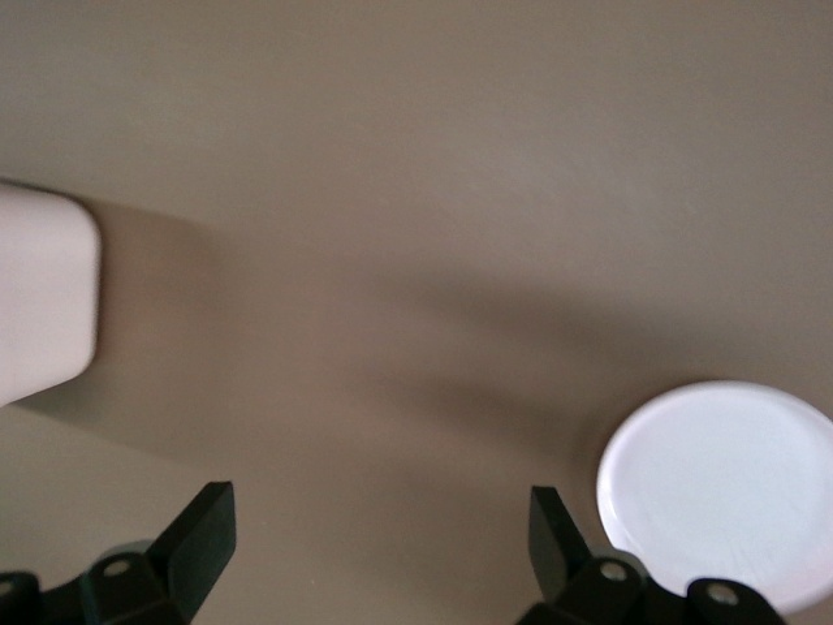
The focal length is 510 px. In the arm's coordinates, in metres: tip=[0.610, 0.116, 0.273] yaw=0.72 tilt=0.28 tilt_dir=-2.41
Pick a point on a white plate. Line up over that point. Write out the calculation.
White plate: at (716, 485)
Spot straight below the gripper: (494, 346)
Error right in the image ≈ 0.178 m
Error up in the image ≈ -0.105 m
Image right, in the arm's axes = (cos(yaw), sin(yaw)) = (cos(0.72), sin(0.72)) = (0.752, 0.659)
Image up, in the arm's axes = (-sin(yaw), cos(yaw)) = (-0.659, 0.752)
Move = error right · image right + error up · image up = 0.178 · (0.752, 0.659) + (-0.105) · (-0.659, 0.752) = (0.203, 0.038) m
Goal = tip + move = (0.610, 0.116) + (0.203, 0.038) = (0.813, 0.154) m
Distance to move = √(0.203² + 0.038²) = 0.207 m
Lined up to begin with (within 0.02 m)? 0.207 ≥ 0.02, so no
